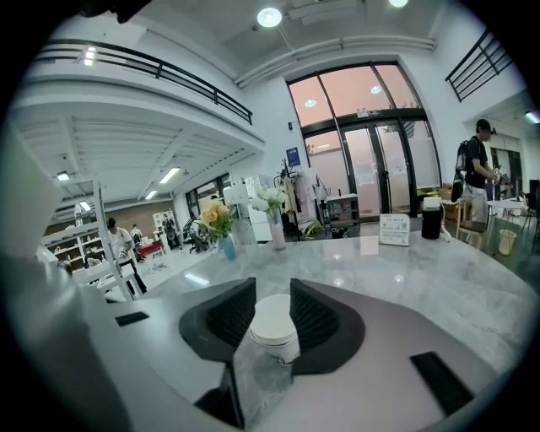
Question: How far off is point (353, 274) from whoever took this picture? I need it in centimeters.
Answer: Depth: 30.4 cm.

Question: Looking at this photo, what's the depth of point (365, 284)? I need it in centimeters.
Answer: It's 25.3 cm away.

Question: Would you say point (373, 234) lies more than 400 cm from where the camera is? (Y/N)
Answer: N

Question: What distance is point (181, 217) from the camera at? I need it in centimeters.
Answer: I'd estimate 514.8 cm.

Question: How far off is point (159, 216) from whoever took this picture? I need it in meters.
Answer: Depth: 4.501 m.

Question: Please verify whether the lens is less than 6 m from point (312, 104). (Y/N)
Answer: Y

